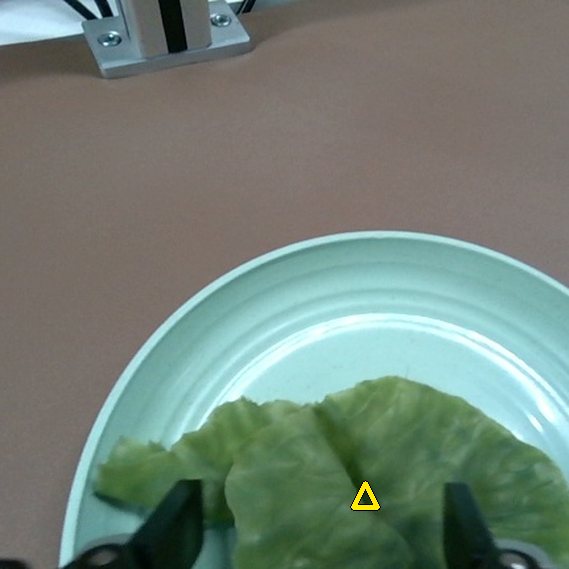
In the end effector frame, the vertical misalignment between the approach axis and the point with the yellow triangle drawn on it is 0.8 cm up.
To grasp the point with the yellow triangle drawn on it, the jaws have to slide right.
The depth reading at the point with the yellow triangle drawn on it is 16.0 cm.
